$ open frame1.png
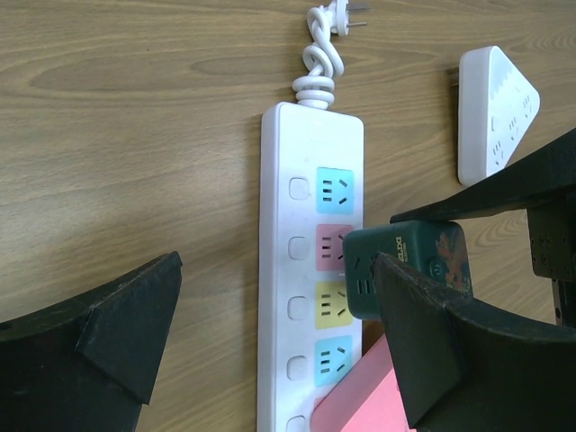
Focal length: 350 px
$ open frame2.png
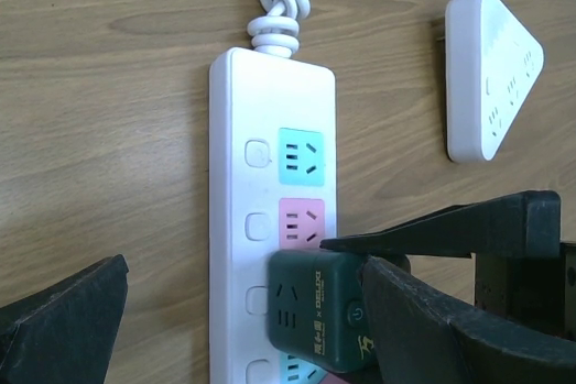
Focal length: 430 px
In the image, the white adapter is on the right.
